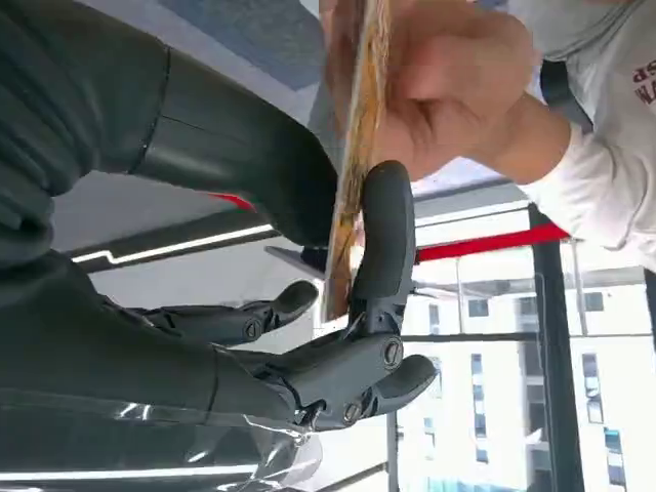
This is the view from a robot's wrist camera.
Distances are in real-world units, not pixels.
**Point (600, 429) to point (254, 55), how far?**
2.9 metres

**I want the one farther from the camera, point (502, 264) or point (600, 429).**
Point (502, 264)

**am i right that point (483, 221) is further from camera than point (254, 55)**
Yes

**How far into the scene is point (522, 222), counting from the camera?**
3.3 metres

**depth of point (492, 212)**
3.3 metres

